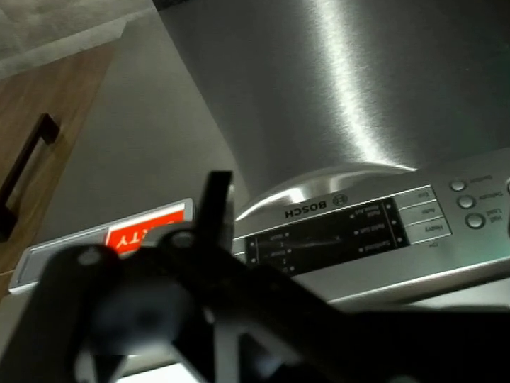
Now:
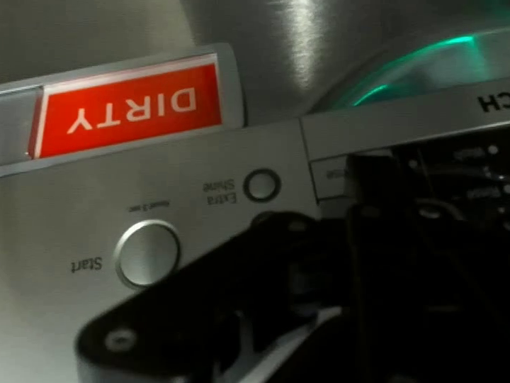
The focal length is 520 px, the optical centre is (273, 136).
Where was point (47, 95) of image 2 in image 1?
[110, 231]
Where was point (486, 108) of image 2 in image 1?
[287, 216]
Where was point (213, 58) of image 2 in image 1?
[182, 206]
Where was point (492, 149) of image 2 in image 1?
[286, 234]
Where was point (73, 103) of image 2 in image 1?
[120, 234]
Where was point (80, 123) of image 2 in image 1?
[122, 242]
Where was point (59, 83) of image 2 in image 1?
[115, 225]
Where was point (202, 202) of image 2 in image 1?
hidden
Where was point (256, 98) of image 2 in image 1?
hidden
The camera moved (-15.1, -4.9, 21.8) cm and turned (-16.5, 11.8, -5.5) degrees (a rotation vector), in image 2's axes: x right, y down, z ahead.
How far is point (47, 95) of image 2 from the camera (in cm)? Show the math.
Same point in image 1: (110, 231)
Lens distortion: small
Without the rotation = (110, 231) rotated by (16.5, -11.8, 5.5) degrees = (-18, 58)
Shift in x = -18 − 47 = -65 px
Pixels from centre = -18 − 273 = -291 px
Depth = (focal length × move right − pixels from centre × move ahead) / shift = (520 × (-15.1) − (-291) × 21.8) / (-65) = (-7852 − (-6343.8)) / (-65) = -1508.2 / (-65) = 23.2 cm
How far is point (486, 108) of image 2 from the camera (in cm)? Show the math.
Same point in image 1: (287, 216)
Lens distortion: small
Without the rotation = (287, 216) rotated by (16.5, -11.8, 5.5) degrees = (178, 61)
Shift in x = 178 − 486 = -308 px
Pixels from centre = 178 − 273 = -95 px
Depth = (focal length × move right − pixels from centre × move ahead) / shift = (520 × (-15.1) − (-95) × 21.8) / (-308) = (-7852 − (-2071)) / (-308) = -5781 / (-308) = 18.8 cm
